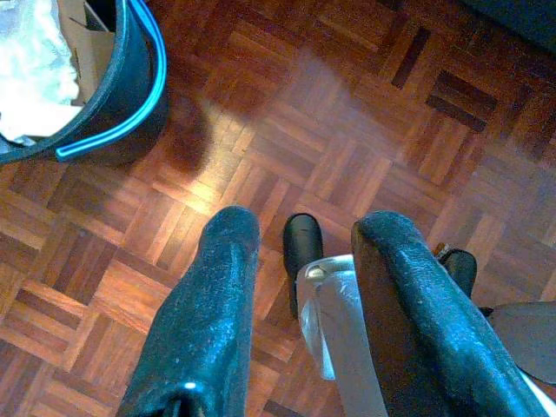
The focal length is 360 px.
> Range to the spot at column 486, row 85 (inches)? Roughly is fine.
26 inches.
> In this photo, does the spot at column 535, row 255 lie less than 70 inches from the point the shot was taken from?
Yes.
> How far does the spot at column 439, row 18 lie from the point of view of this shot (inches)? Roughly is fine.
26 inches.
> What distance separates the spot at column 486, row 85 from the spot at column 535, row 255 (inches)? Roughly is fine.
14 inches.
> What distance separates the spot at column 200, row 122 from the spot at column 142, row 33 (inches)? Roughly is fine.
8 inches.
